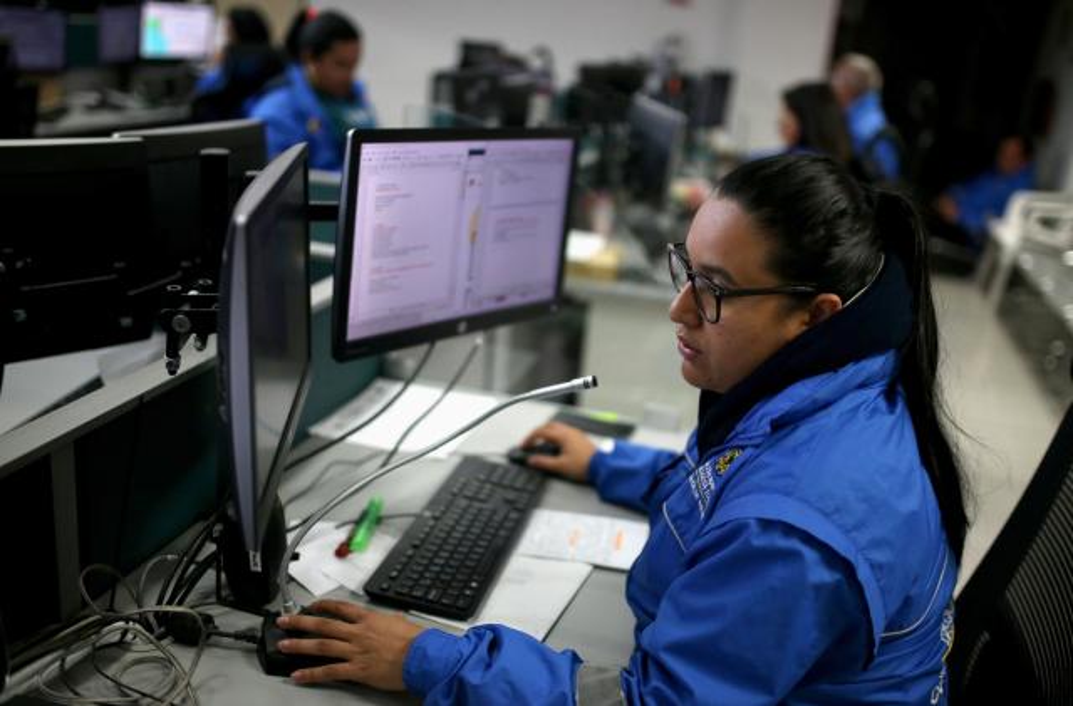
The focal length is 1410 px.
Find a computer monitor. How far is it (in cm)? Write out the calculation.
Pixel: (265, 346)
Endpoints: (252, 601), (275, 158)
Apparent size = √((275 - 252)² + (601 - 158)²) = 444 px
Actual size ≈ 41.3 cm
Depth = focal length × actual size / apparent size = 1410 × 41.3 / 444 = 131.2 cm
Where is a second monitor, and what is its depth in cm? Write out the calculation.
Pixel: (448, 233)
Endpoints: (332, 311), (575, 151)
Apparent size = √((575 - 332)² + (311 - 151)²) = 291 px
Actual size ≈ 36.5 cm
Depth = focal length × actual size / apparent size = 1410 × 36.5 / 291 = 176.9 cm
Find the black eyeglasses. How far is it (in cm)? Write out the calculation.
Pixel: (715, 290)
Endpoints: (671, 275), (815, 292)
Apparent size = √((815 - 671)² + (292 - 275)²) = 145 px
Actual size ≈ 14.8 cm
Depth = focal length × actual size / apparent size = 1410 × 14.8 / 145 = 143.9 cm
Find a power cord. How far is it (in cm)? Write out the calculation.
Pixel: (373, 416)
Endpoints: (285, 470), (435, 347)
Apparent size = √((435 - 285)² + (470 - 347)²) = 194 px
Actual size ≈ 25.5 cm
Depth = focal length × actual size / apparent size = 1410 × 25.5 / 194 = 185.3 cm
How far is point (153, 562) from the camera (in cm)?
155.6
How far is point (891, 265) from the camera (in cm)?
144.5
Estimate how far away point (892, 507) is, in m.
1.339
